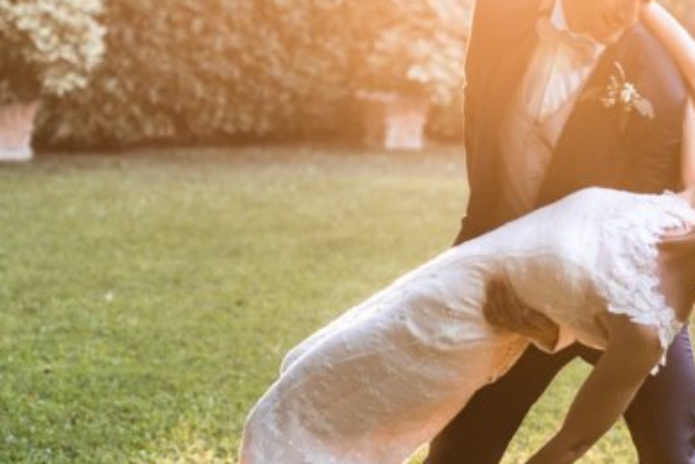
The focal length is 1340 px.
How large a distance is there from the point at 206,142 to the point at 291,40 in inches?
58.9

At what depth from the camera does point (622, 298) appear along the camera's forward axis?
108 inches

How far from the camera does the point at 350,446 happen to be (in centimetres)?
311

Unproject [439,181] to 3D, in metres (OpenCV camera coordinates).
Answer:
(0.84, -0.46, 12.26)

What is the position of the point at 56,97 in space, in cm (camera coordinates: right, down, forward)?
(-288, -133, 1398)

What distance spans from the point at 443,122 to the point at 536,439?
408 inches

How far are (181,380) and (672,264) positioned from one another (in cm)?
360

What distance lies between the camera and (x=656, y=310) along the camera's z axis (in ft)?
9.05

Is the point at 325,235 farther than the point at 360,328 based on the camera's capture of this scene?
Yes

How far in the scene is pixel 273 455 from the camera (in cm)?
310

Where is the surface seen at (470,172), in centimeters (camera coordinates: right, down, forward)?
(32, -16, 354)

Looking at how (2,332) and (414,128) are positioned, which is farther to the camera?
(414,128)

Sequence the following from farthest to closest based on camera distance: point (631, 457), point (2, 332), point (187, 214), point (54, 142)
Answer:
point (54, 142)
point (187, 214)
point (2, 332)
point (631, 457)

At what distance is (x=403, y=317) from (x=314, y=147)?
12132 millimetres

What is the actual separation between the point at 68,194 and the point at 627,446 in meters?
6.93

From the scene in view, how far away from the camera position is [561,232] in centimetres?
288

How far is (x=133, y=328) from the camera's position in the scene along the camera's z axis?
22.9ft

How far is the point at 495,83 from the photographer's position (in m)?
3.32

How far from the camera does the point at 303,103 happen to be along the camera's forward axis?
1530 cm

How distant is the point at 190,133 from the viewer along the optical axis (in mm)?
15215

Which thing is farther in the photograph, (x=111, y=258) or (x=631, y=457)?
(x=111, y=258)

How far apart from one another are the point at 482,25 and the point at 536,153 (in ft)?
1.14

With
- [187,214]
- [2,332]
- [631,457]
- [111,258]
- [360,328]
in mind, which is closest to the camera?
[360,328]
